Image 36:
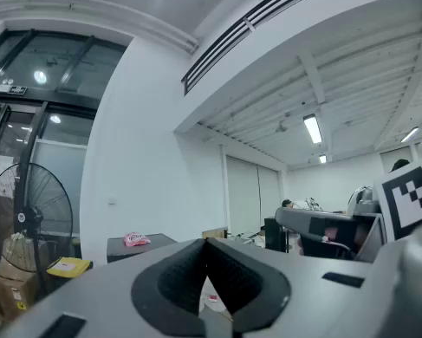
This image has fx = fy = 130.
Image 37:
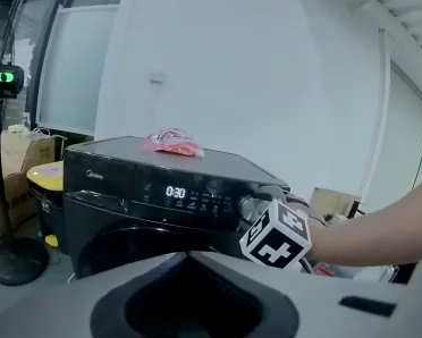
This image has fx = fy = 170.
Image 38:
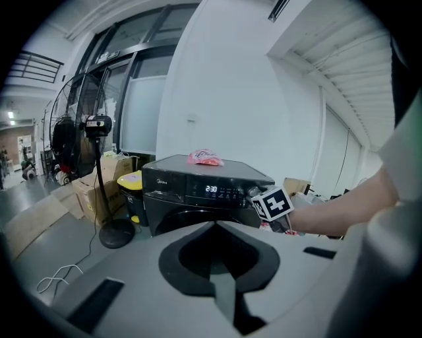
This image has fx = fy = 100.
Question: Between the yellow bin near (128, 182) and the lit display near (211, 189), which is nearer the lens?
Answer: The lit display.

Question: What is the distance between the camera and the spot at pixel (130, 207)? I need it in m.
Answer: 0.89 metres.

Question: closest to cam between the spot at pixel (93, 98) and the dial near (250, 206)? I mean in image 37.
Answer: The dial near (250, 206).

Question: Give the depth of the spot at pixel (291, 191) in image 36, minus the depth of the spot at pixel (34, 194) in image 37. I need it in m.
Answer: 4.25 metres.

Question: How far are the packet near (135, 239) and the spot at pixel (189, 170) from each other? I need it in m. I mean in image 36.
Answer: 1.34 metres.

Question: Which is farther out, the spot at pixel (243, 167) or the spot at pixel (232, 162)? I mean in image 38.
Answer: The spot at pixel (232, 162).

